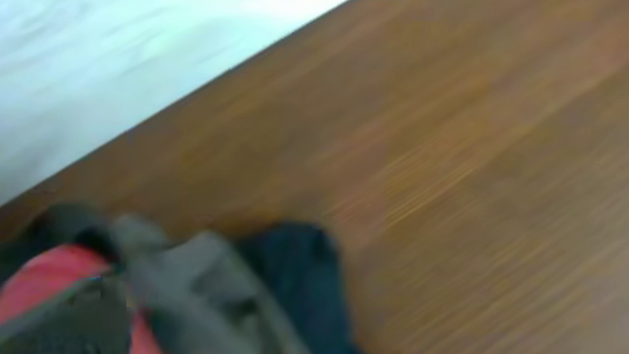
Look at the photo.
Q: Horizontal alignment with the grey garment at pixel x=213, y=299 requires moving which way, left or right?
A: Left
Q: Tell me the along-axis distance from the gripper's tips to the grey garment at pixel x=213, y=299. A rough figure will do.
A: About 106 millimeters
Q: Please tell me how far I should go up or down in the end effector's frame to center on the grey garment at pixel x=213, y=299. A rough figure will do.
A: Down by 113 millimeters
